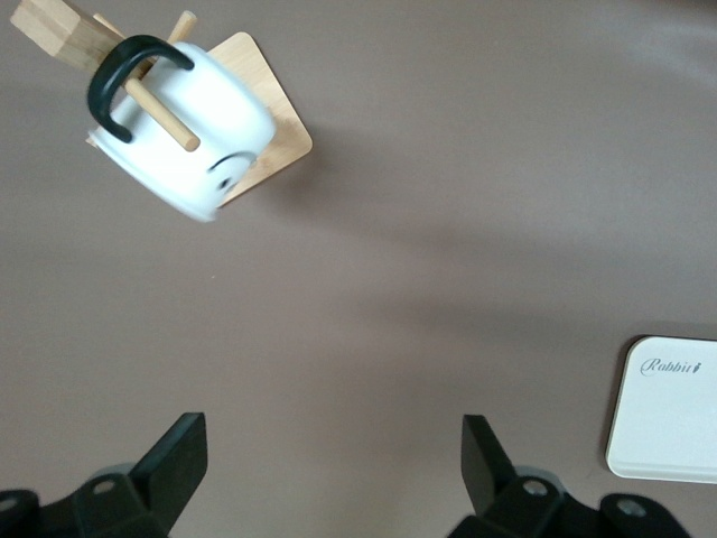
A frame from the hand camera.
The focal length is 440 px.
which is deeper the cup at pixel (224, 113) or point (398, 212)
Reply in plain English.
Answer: Of the two, the cup at pixel (224, 113) and point (398, 212), the farther is point (398, 212).
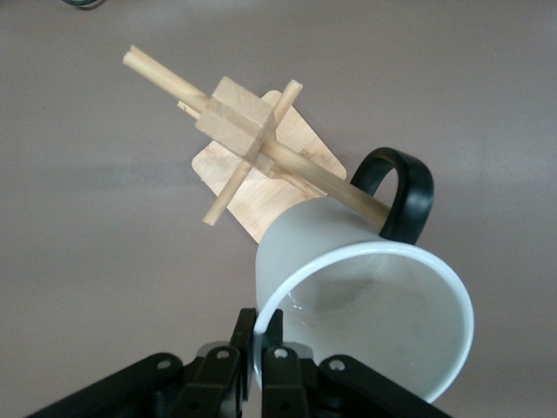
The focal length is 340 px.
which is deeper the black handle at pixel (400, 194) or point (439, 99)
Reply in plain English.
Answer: Of the two, the black handle at pixel (400, 194) and point (439, 99), the farther is point (439, 99).
